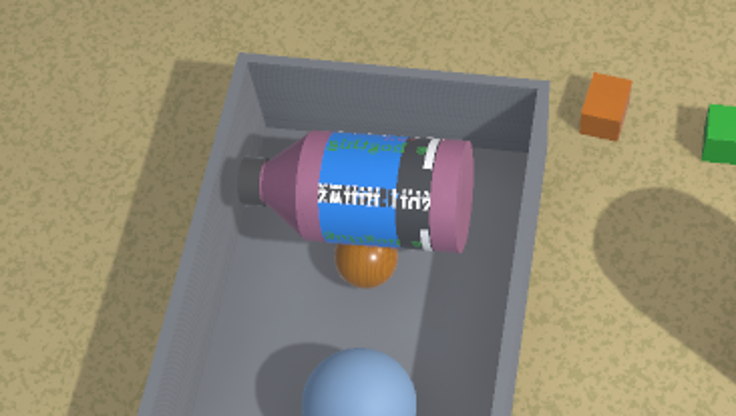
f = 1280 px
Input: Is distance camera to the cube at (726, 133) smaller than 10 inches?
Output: No
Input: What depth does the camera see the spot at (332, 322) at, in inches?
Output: 31.8 inches
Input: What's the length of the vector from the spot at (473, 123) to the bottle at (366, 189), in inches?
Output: 5.2 inches
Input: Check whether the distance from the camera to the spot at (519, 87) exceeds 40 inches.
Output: No
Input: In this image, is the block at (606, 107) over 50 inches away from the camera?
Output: No
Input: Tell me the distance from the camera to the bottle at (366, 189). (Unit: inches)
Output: 29.1 inches
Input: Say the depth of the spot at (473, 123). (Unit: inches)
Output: 33.1 inches
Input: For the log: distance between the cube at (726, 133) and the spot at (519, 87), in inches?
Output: 5.6 inches
